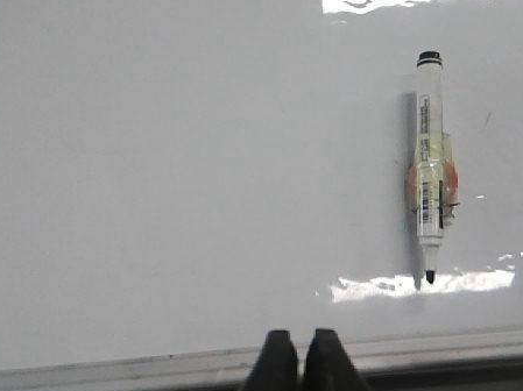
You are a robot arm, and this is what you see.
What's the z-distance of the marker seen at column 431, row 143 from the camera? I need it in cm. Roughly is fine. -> 33 centimeters
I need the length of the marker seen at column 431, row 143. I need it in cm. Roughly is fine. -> 14 centimeters
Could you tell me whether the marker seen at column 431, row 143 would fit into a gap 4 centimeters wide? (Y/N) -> Y
